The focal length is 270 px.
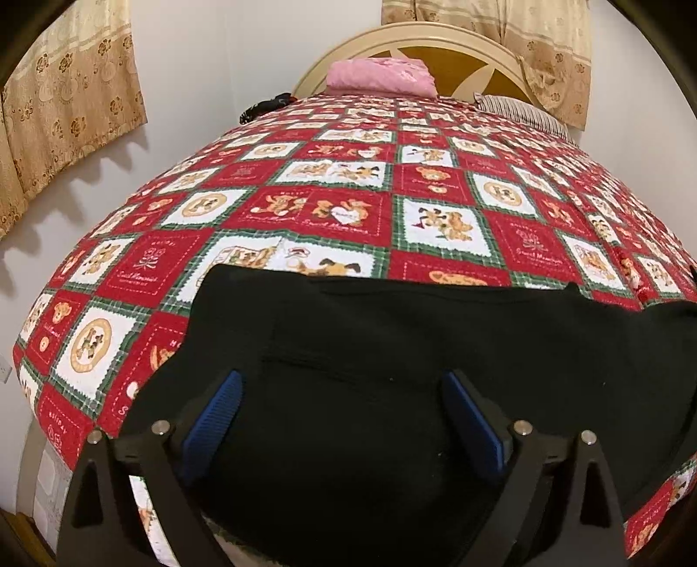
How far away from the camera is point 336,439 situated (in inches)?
3.72

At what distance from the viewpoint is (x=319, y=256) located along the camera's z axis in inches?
7.27

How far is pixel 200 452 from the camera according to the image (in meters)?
0.068

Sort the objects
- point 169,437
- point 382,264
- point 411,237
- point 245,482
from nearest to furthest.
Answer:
point 169,437, point 245,482, point 382,264, point 411,237

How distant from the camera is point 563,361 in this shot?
0.342 feet

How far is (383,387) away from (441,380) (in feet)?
0.086

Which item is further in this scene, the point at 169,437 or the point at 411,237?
the point at 411,237

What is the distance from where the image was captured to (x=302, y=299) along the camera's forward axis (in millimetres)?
131

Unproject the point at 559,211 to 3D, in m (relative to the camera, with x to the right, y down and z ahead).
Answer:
(0.283, -0.111, 0.244)

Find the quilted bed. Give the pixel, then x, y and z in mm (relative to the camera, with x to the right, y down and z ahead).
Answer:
(340, 209), at (0, -79, 230)

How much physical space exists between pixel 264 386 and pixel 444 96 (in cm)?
178.5

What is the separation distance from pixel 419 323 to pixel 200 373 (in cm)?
10.8

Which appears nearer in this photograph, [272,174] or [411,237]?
[411,237]

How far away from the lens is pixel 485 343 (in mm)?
115

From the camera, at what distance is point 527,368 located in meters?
0.106

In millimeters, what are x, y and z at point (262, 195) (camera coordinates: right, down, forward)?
(-82, -107, 258)

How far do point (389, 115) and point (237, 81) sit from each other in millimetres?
1498

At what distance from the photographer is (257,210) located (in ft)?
0.777
